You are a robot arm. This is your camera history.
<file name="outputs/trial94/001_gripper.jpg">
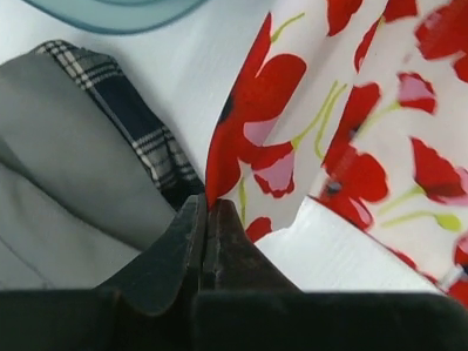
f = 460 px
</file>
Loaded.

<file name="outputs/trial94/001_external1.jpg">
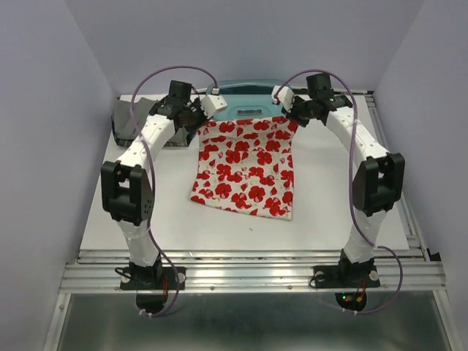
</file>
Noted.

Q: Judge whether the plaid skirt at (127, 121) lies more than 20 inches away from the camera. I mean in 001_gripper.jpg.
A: No.
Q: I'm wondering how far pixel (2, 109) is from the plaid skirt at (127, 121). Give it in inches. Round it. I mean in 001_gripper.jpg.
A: About 3 inches.
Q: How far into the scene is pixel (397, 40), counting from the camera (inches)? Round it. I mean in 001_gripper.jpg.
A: About 10 inches.
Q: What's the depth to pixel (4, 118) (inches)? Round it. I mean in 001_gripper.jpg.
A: About 10 inches.
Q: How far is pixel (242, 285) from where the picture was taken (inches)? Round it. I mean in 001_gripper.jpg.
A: About 3 inches.
